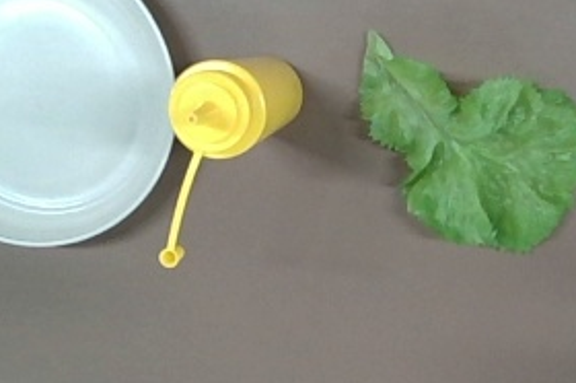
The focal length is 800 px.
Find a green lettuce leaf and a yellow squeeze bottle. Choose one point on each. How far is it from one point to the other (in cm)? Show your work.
Green lettuce leaf: pixel (494, 153), depth ≈ 51.3 cm
Yellow squeeze bottle: pixel (229, 103), depth ≈ 37.1 cm
Difference in the image plane ≈ 14.1 cm
Depth difference = 51.3 - 37.1 = 14.2 cm
Distance = sqrt(difference in the image plane^2 + depth difference^2) = sqrt(14.1^2 + 14.2^2) = 20.0 cm
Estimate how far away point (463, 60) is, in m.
0.509
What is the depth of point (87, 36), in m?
0.508
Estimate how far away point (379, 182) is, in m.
0.530
